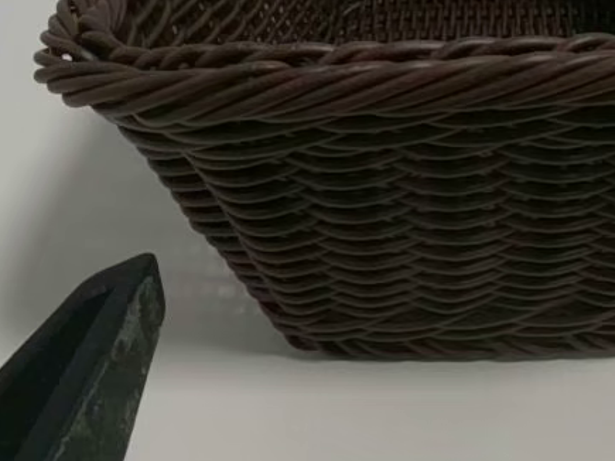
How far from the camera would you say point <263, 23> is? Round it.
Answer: 13 inches
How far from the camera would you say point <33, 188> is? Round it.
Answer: 14 inches
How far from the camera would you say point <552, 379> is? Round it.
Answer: 10 inches
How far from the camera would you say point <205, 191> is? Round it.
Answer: 9 inches
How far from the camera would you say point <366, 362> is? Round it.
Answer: 10 inches
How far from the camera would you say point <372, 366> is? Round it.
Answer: 10 inches
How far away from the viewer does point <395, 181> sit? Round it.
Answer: 8 inches
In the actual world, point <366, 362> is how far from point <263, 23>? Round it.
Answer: 5 inches
